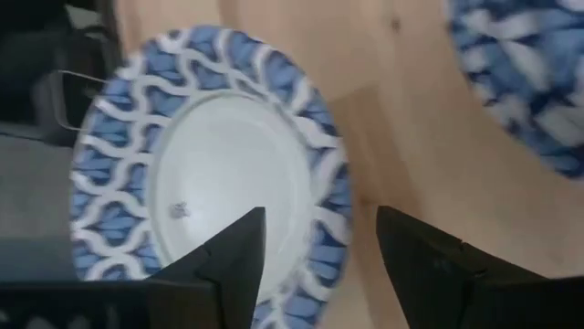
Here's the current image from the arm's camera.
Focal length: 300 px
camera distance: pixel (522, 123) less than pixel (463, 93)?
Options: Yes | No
Yes
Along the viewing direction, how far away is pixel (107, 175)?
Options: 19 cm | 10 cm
19 cm
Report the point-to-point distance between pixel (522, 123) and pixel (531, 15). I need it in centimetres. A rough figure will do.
3 cm
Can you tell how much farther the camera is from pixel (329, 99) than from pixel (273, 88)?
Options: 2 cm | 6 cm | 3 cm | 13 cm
3 cm
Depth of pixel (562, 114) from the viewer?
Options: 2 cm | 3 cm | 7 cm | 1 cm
7 cm
